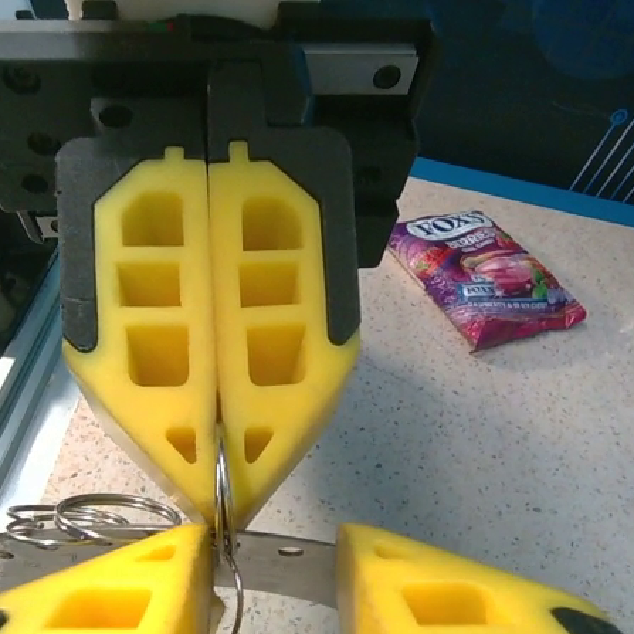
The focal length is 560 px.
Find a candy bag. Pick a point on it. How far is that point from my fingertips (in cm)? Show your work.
Where the fingertips would meet: at (274, 552), depth ~ 9.3 cm
Candy bag: at (495, 291), depth ~ 45.0 cm
Ahead = object depth - fingertip depth = 45.0 - 9.3 = 35.7 cm
Right of the fingertips ~ 18.5 cm
Down from the fingertips ~ -7.9 cm
Total distance = sqrt(ahead**2 + right**2 + down**2) = sqrt(35.7**2 + 18.5**2 + (-7.9)**2) = 41.0 cm
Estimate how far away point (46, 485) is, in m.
0.300
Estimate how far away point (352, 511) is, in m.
0.325
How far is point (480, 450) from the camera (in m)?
0.374
